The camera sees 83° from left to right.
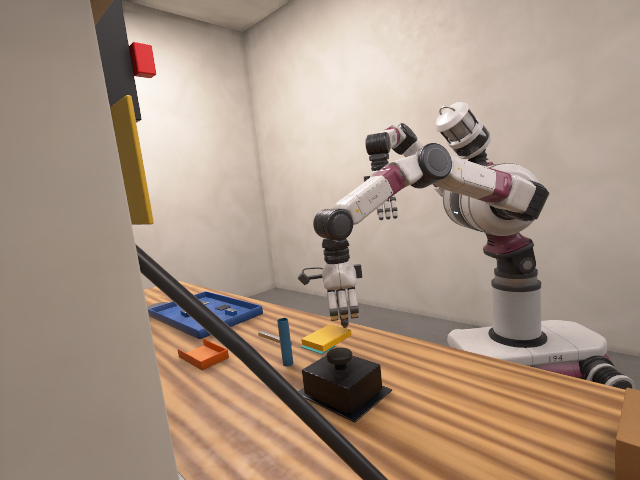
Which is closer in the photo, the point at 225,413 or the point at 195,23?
the point at 225,413

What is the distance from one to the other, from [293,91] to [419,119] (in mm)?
1491

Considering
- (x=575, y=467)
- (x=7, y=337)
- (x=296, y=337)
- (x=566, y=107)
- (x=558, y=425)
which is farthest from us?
(x=566, y=107)

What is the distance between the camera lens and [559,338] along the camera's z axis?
1.321 m

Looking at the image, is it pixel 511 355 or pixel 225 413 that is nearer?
pixel 225 413

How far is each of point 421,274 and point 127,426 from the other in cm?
294.5

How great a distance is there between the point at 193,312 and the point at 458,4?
287.1 cm

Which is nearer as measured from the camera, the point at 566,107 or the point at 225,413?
the point at 225,413

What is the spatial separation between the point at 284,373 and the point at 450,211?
0.852 meters

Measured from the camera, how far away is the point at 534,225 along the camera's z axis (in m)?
2.400

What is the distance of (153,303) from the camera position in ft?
5.796

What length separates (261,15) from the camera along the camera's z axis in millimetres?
3748

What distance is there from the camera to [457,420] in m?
0.709

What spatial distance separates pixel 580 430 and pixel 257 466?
584 millimetres

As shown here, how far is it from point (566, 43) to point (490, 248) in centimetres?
164.2

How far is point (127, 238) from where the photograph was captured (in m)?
0.296

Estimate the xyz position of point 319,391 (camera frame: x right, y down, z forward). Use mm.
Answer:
(-1, 340, 809)

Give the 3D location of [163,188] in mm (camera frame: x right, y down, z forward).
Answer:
(-1517, -499, 3496)

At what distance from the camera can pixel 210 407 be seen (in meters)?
0.842

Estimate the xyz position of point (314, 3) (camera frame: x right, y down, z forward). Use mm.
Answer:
(-51, -2176, 3318)

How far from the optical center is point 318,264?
391.6 centimetres

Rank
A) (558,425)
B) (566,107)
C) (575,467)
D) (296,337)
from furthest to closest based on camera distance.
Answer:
(566,107)
(296,337)
(558,425)
(575,467)

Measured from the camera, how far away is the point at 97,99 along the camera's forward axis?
0.278 metres
